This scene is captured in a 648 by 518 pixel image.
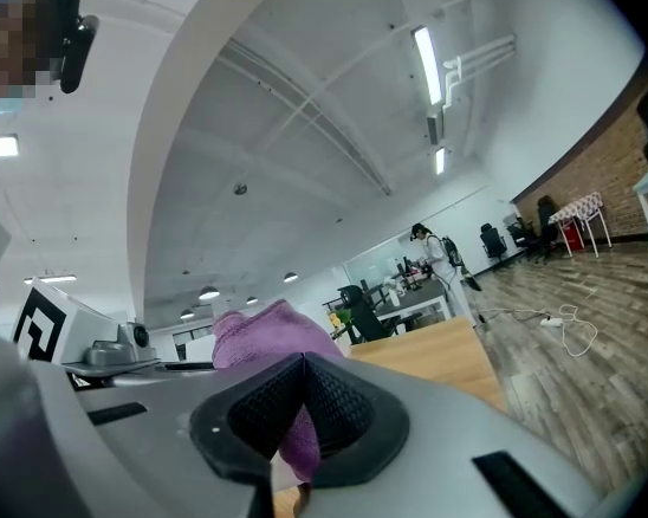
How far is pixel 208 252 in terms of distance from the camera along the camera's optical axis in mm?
4570

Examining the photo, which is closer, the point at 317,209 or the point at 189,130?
the point at 189,130

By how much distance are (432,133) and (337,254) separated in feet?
16.423

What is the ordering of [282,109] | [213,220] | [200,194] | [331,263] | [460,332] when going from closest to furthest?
1. [460,332]
2. [282,109]
3. [200,194]
4. [213,220]
5. [331,263]

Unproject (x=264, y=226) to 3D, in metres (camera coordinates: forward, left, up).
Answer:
(4.734, 1.644, 0.916)

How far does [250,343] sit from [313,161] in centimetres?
386.5

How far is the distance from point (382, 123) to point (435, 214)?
3.354m

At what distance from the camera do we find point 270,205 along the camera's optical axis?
13.594 feet

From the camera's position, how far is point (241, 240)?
193.12 inches

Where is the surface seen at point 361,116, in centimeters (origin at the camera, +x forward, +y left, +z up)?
(260.3, -68.4, 242.5)

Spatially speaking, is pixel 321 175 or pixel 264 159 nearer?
pixel 264 159

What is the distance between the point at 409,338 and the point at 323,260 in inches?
242.85

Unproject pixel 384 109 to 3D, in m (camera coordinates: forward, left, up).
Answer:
(2.567, -1.116, 2.599)

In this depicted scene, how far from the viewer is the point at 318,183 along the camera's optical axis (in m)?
4.156

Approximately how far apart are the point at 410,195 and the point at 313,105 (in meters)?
4.490

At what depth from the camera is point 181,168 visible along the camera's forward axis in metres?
2.137

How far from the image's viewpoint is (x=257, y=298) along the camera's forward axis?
6725mm

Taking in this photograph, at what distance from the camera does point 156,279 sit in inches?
162.91

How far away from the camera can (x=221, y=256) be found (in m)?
5.028

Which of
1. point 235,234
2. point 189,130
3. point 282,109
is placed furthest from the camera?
point 235,234

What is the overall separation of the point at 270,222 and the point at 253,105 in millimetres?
3103

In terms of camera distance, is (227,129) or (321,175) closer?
(227,129)

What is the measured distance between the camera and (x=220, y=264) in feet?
17.641
